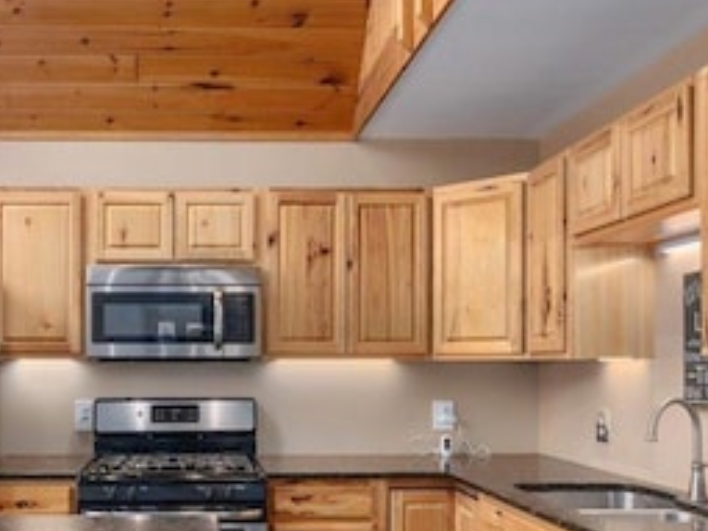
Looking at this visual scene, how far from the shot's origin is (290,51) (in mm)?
4555

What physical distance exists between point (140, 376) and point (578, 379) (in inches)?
82.6

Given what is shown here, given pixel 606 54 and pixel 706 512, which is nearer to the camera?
pixel 706 512

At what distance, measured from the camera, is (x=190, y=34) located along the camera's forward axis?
14.5 ft

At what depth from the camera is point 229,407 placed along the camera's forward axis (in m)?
4.57

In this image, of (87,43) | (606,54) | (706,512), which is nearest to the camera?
(706,512)

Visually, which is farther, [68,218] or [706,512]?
[68,218]

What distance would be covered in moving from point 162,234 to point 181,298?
0.38 meters

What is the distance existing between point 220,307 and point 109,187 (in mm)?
849

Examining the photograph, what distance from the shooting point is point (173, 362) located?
4.59m

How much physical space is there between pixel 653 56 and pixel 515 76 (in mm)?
489

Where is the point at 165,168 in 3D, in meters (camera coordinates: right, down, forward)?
(-0.97, -0.49, 4.73)

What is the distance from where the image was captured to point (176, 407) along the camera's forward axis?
451 cm

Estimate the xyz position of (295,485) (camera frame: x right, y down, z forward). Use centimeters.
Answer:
(-25, 95, 394)

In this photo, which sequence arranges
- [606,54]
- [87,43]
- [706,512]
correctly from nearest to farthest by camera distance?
1. [706,512]
2. [606,54]
3. [87,43]

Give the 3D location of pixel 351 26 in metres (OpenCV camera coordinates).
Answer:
(-0.04, -1.08, 4.50)

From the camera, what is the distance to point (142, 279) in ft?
13.8

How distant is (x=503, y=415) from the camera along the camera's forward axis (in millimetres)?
4854

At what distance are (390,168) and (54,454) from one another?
7.39 feet

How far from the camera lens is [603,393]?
414cm

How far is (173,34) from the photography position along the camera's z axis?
440cm

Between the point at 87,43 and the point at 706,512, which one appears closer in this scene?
the point at 706,512

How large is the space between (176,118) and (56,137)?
62cm
